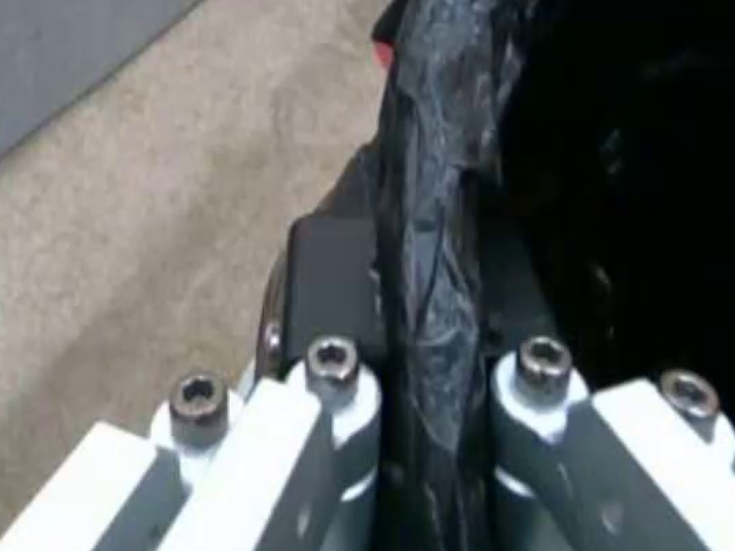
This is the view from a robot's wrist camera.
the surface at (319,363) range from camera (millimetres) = 95
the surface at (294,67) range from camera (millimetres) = 698
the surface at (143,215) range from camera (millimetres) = 546
